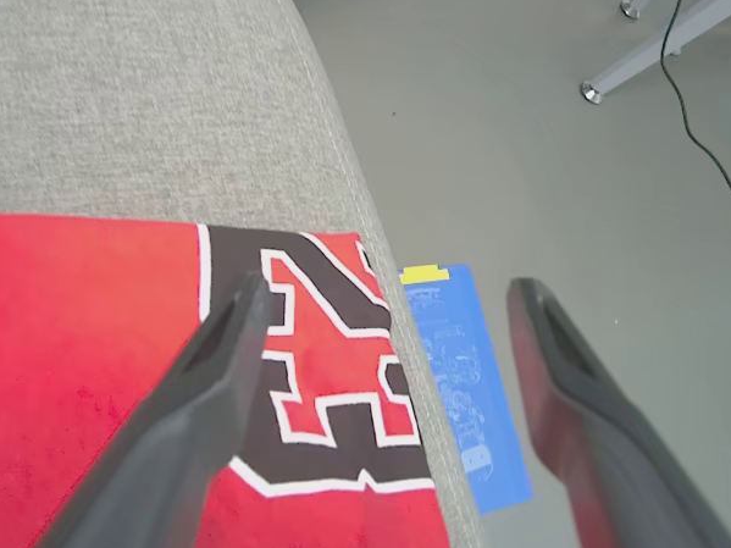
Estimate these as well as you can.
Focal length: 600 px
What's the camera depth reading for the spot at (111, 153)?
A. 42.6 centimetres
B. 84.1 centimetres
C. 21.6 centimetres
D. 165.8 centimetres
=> C
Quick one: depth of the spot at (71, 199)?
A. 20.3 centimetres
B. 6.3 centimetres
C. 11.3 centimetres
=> A
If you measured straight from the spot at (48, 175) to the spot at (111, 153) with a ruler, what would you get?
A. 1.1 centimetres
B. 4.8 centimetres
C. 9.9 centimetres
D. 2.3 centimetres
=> D
